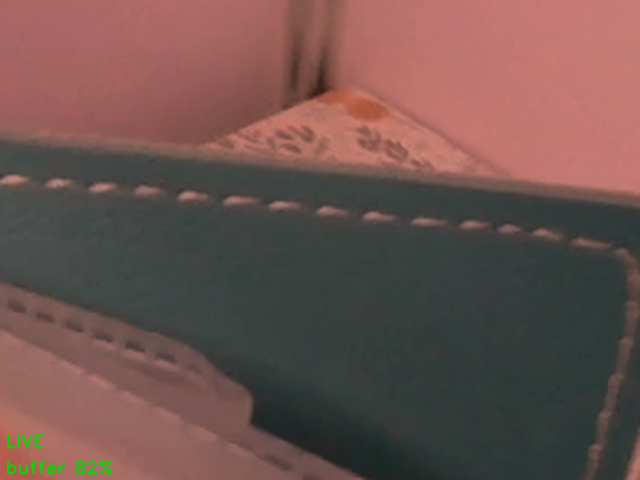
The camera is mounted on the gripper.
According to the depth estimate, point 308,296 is 69mm from the camera.
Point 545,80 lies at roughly 685mm from the camera.
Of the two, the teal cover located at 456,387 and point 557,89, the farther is point 557,89.
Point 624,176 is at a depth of 672mm.
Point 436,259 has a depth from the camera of 70mm.
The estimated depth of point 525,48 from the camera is 690mm.
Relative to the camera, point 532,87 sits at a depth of 696mm.
